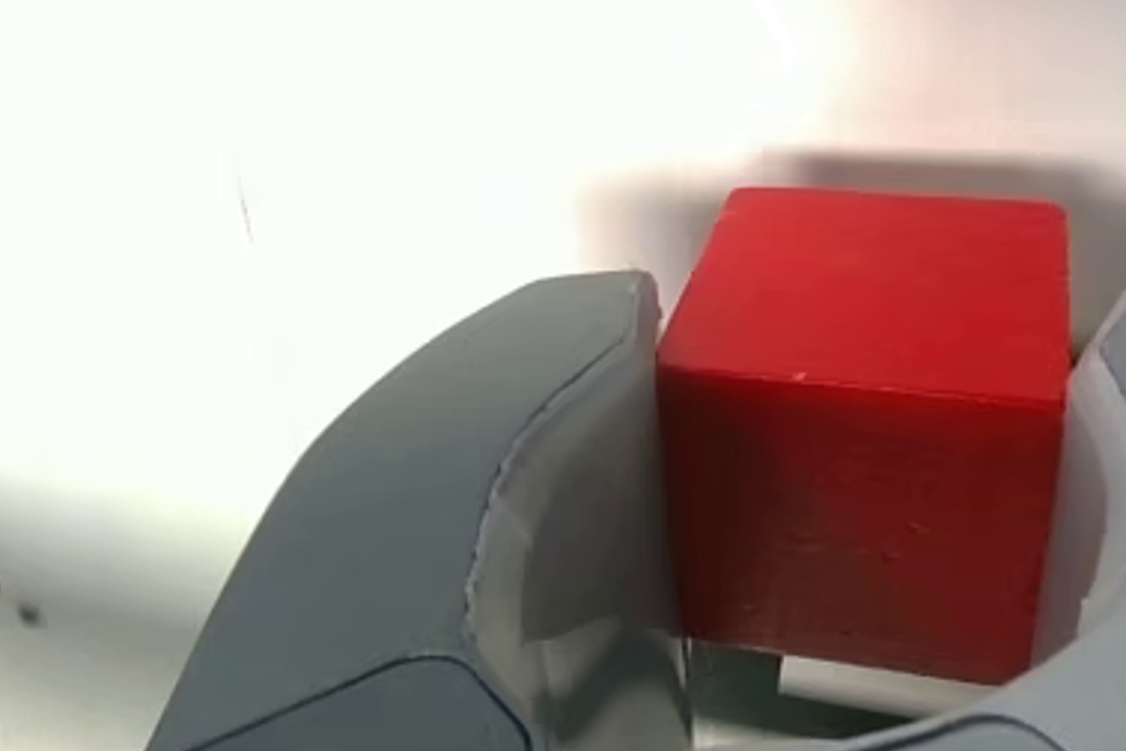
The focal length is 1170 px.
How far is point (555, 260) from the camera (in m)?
0.182
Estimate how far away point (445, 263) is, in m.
0.186
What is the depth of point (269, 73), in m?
0.172
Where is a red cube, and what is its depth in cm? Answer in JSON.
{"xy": [862, 347], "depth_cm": 11.3}
